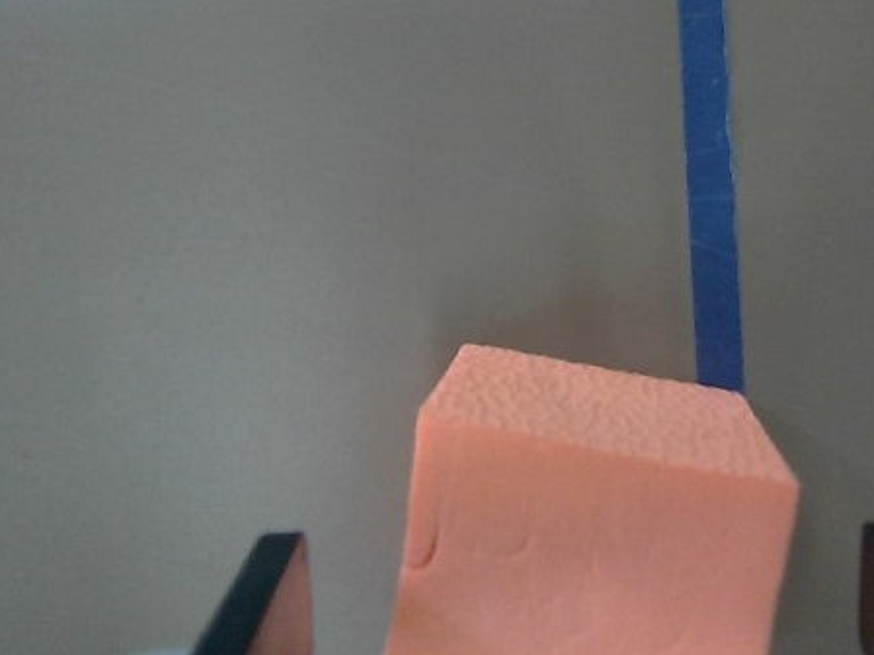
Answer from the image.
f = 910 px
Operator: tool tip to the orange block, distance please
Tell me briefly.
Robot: Distance from the fingertips to the orange block: 1.2 inches.
